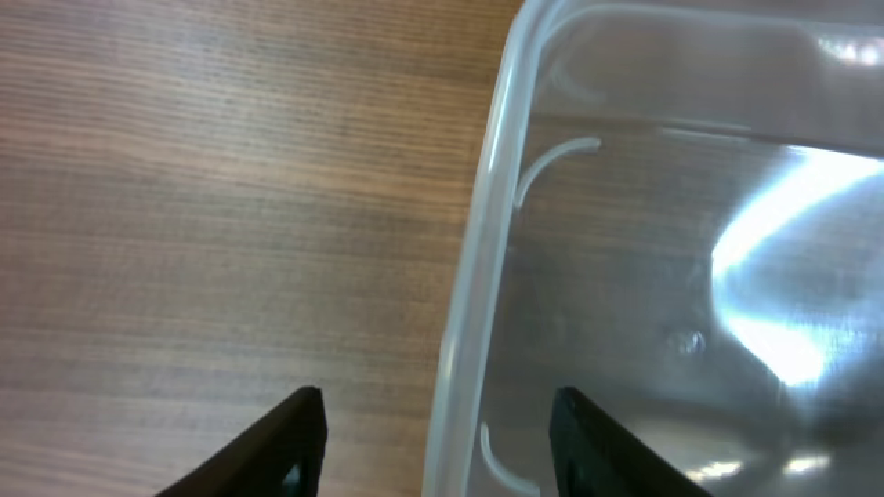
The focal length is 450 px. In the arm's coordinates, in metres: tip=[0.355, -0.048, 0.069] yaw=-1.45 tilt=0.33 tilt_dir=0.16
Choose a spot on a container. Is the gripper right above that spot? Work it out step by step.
Container: pixel (670, 283)
Where the gripper would land: (443, 309)
Error right in the image ≈ 0.088 m
Error up in the image ≈ 0.011 m
Image right, in the arm's axes = (cos(yaw), sin(yaw)) = (cos(-1.45), sin(-1.45)) = (0.121, -0.993)
Image up, in the arm's axes = (-sin(yaw), cos(yaw)) = (0.993, 0.121)
Move = error right × image right + error up × image up = 0.088 × (0.121, -0.993) + 0.011 × (0.993, 0.121) = (0.022, -0.086) m
Goal = tip + move = (0.355, -0.048) + (0.022, -0.086) = (0.377, -0.134) m
Length of the move = √(0.022² + (-0.086)²) = 0.089 m
Lined up (within 0.02 m)? 0.089 ≥ 0.02, so no
